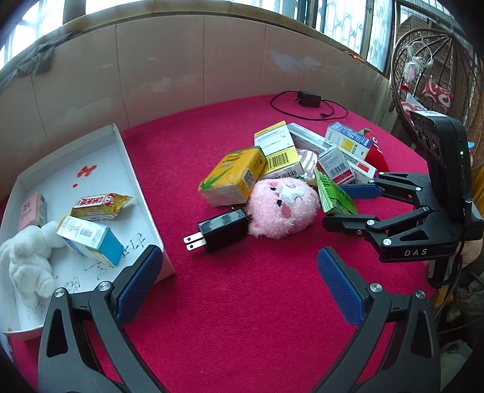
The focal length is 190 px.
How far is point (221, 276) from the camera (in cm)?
15.4
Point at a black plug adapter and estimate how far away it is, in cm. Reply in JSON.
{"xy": [224, 229], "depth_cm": 15.7}
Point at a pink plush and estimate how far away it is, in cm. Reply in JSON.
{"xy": [283, 206], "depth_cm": 16.1}
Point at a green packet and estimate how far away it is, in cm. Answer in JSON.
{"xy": [335, 201], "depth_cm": 16.0}
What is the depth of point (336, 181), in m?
0.226
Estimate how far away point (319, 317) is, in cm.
12.7
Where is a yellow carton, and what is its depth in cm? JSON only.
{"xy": [229, 184], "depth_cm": 17.3}
